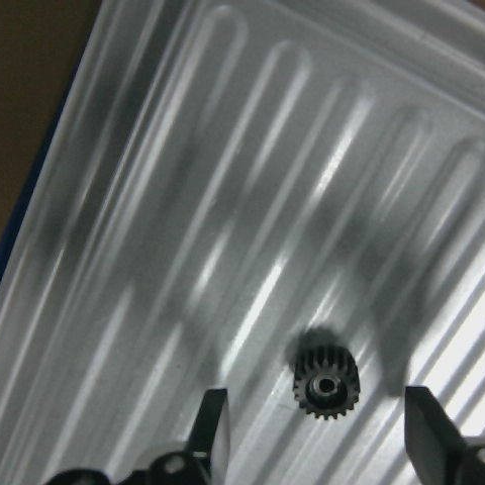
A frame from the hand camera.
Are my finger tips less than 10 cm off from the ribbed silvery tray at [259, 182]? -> Yes
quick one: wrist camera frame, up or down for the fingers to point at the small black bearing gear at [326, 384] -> Up
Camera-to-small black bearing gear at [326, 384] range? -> 15.3 cm
